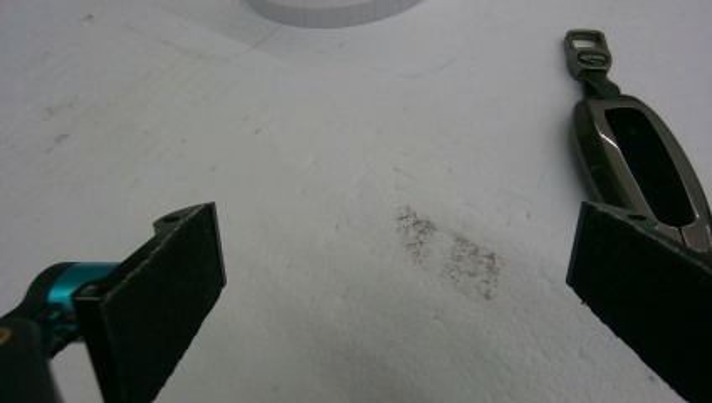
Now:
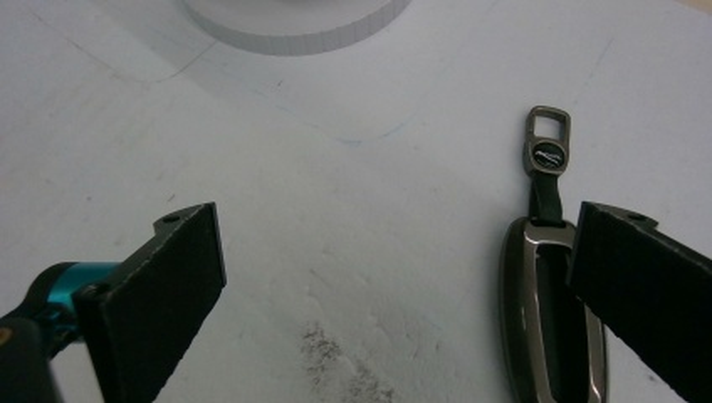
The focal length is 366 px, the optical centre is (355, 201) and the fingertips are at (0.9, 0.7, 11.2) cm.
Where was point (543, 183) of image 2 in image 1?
[594, 76]
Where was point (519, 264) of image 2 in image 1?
[592, 126]
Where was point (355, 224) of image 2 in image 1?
[427, 131]
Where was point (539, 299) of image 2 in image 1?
[620, 146]
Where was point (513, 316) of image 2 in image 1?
[600, 169]
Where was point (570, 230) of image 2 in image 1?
[631, 100]
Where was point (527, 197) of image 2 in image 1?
[581, 94]
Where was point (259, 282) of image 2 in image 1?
[347, 183]
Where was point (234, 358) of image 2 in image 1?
[333, 244]
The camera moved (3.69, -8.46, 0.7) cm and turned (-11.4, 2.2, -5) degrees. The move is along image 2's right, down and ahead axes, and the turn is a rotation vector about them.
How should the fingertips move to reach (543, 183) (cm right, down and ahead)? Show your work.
Same point in image 1: (594, 76)
Lens distortion: small
Corrected for the turn = (594, 76) rotated by (11.4, -2.2, 5) degrees = (608, 15)
Parallax in y = 15 − 183 = -168 px
Pixels from centre = 15 − 201 = -186 px
Depth = (focal length × move down − pixels from centre × move ahead) / parallax = (366 × (-8.46) − (-186) × 0.7) / (-168) = (-3096.36 − (-130.2)) / (-168) = -2966.16 / (-168) = 17.7 cm
Right of the camera = (x − centre x) × depth / focal length = (543 − 355) × 17.7 / 366 = 9.1 cm
Down from the camera = (y − centre y) × depth / focal length = (183 − 201) × 17.7 / 366 = -0.9 cm
Offset = (right, down, depth) − fingertips = (9.1, -0.9, 17.7) − (0.9, 0.7, 11.2) = (8.2, -1.6, 6.5) cm
Between the fingers? no
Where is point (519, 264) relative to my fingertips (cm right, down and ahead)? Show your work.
Same point in image 1: (592, 126)
Lens distortion: small
Corrected for the turn = (592, 126) rotated by (11.4, -2.2, 5) degrees = (594, 71)
Parallax in y = 71 − 264 = -193 px
Pixels from centre = 71 − 201 = -130 px
Depth = (focal length × move down − pixels from centre × move ahead) / parallax = (366 × (-8.46) − (-130) × 0.7) / (-193) = (-3096.36 − (-91)) / (-193) = -3005.36 / (-193) = 15.6 cm
Right of the camera = (x − centre x) × depth / focal length = (519 − 355) × 15.6 / 366 = 7.0 cm
Down from the camera = (y − centre y) × depth / focal length = (264 − 201) × 15.6 / 366 = 2.7 cm
Offset = (right, down, depth) − fingertips = (7.0, 2.7, 15.6) − (0.9, 0.7, 11.2) = (6.1, 2.0, 4.4) cm
Between the fingers? no
